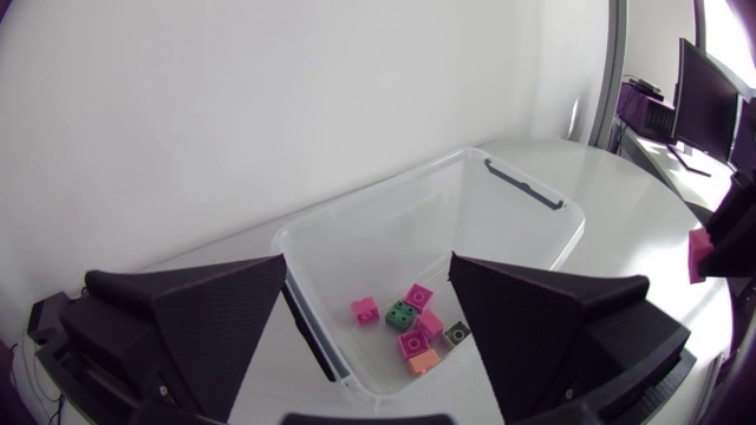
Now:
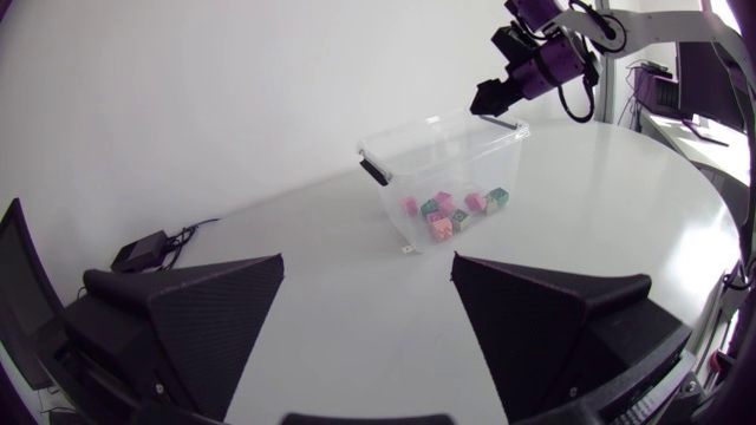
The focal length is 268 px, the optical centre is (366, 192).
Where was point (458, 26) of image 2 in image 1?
[446, 11]
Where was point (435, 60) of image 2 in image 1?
[408, 57]
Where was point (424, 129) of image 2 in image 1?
[400, 195]
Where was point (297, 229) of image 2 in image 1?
hidden
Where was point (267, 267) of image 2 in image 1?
on the gripper
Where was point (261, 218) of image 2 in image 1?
hidden
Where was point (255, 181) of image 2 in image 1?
[150, 234]
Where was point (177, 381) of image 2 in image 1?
on the gripper
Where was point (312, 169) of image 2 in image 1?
[222, 217]
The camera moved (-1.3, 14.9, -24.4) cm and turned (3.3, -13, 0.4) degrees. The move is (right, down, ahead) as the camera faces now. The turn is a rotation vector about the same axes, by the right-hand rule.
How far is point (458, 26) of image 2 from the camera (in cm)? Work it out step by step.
In image 1: (446, 11)
Lens distortion: too large to triangulate
Estimated depth: about 67.2 cm
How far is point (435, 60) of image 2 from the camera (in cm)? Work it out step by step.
In image 1: (408, 57)
Lens distortion: too large to triangulate
Estimated depth: about 71.1 cm
